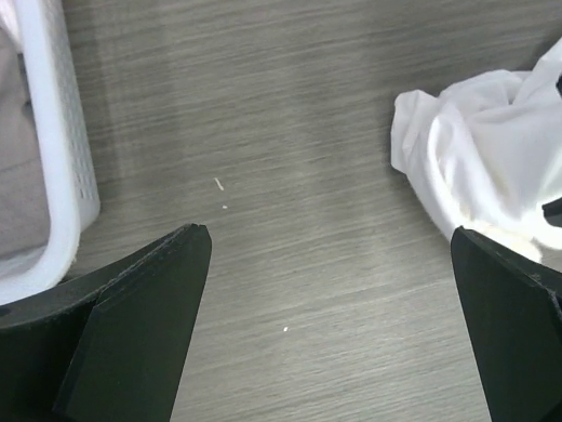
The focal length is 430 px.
If the cloth near 491,149 were slid sideways to the farther side edge of the photo, which edge would it reach, right or left?
left
To blur out the part of the white basket near 27,274 for privacy, which half of the image should I blur, right or left?
left
After a quarter turn to the right, which edge would the white basket near 27,274 be closer to, the bottom or top?
top
